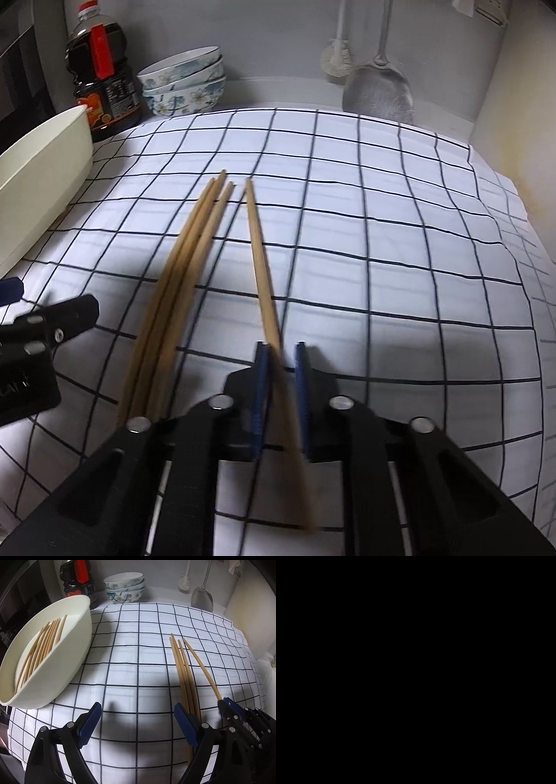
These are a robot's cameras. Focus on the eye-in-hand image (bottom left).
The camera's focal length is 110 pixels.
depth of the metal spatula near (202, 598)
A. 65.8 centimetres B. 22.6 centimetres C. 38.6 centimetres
B

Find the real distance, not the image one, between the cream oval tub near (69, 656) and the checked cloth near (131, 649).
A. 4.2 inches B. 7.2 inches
A

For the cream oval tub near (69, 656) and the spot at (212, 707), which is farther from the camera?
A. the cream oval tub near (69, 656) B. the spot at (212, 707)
B

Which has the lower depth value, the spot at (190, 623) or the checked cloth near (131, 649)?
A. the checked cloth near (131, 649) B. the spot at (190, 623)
A

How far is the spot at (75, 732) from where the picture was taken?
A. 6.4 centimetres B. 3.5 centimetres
A

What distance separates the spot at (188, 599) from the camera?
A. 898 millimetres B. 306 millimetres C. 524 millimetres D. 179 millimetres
B

